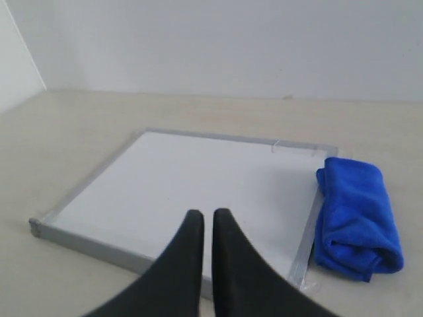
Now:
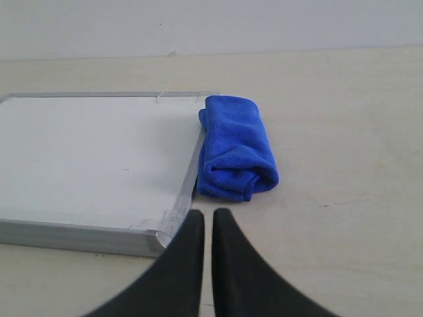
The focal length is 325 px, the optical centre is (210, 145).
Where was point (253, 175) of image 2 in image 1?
[375, 256]
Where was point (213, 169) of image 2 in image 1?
[332, 243]
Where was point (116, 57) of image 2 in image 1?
[234, 97]
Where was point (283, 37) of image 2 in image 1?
[412, 87]
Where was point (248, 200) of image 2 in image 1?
[368, 281]
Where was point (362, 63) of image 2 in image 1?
out of view
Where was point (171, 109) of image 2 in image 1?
[286, 161]
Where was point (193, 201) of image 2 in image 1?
[308, 270]
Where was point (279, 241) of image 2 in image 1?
out of view
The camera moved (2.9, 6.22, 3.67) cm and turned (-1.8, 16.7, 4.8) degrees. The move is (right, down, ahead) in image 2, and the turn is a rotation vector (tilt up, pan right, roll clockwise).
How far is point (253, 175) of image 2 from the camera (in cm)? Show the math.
Match in image 1: (375, 256)
Lens distortion: small
With the camera's turn undone = (375, 256) rotated by (1.8, -16.7, -4.8) degrees = (275, 226)
Parallax in y = 226 − 175 = 51 px
Pixels from centre = 226 − 145 = 81 px
Depth = (focal length × move down − pixels from centre × move ahead) ÷ parallax = (325 × 6.22 − 81 × 3.67) ÷ 51 = (2021.5 − 297.27) ÷ 51 = 1724.23 ÷ 51 = 33.8 cm
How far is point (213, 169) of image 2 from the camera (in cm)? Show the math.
Match in image 1: (332, 243)
Lens distortion: small
With the camera's turn undone = (332, 243) rotated by (1.8, -16.7, -4.8) degrees = (238, 220)
Parallax in y = 220 − 169 = 51 px
Pixels from centre = 220 − 145 = 75 px
Depth = (focal length × move down − pixels from centre × move ahead) ÷ parallax = (325 × 6.22 − 75 × 3.67) ÷ 51 = (2021.5 − 275.25) ÷ 51 = 1746.25 ÷ 51 = 34.2 cm
